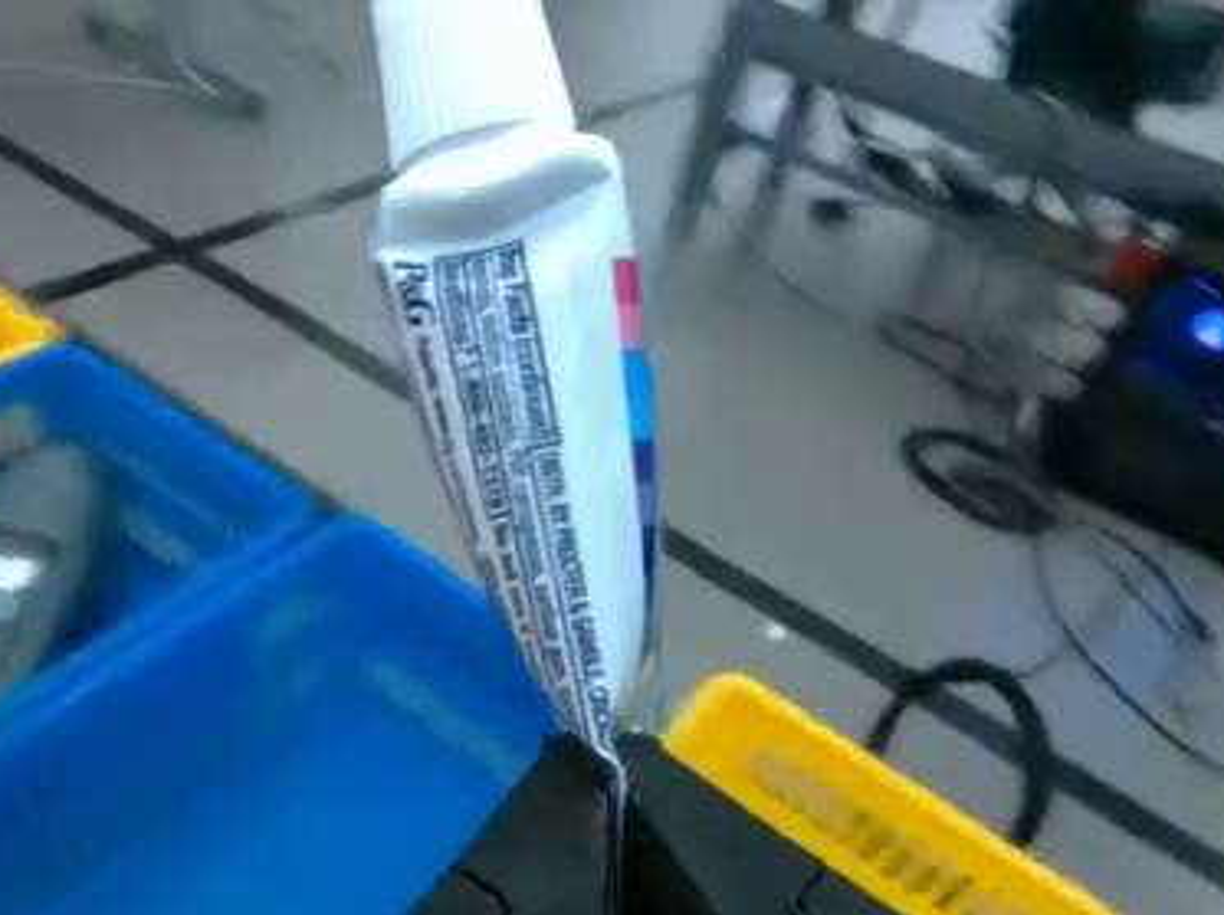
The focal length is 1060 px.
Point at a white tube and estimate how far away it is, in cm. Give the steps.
Position in the image: (503, 224)
Endpoints: (416, 395), (643, 362)
Size in the image = √((643 − 416)² + (395 − 362)²) = 229 px
Physical size ≈ 2.1 cm
Depth = focal length × physical size ÷ size in the image = 1060 × 2.1 ÷ 229 = 9.7 cm
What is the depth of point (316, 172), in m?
2.587
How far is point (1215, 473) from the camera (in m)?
1.976
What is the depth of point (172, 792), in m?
0.287
